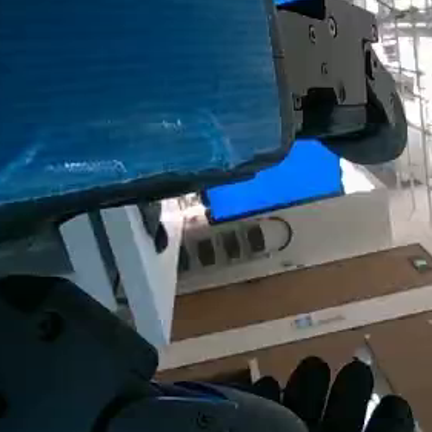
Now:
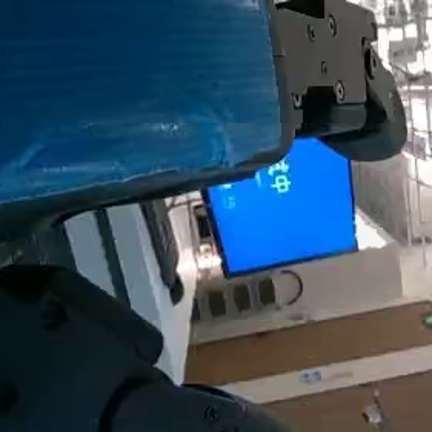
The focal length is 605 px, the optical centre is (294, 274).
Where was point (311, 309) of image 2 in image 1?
[301, 255]
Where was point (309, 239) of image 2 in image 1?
[294, 183]
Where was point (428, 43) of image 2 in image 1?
out of view
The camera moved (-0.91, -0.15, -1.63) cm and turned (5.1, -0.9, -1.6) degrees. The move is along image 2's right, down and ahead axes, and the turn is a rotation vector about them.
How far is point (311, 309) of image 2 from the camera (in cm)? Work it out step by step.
Same point in image 1: (301, 255)
Lens distortion: small
Corrected for the turn = (301, 255) rotated by (-5.1, 0.9, 1.6) degrees = (310, 309)
Shift in x = 310 − 311 = -1 px, too small to triangulate
Depth ≈ 485.6 cm
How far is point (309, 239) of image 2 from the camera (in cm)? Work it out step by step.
Same point in image 1: (294, 183)
Lens distortion: small
Corrected for the turn = (294, 183) rotated by (-5.1, 0.9, 1.6) degrees = (305, 238)
Shift in x = 305 − 309 = -4 px, too small to triangulate
Depth ≈ 146.7 cm
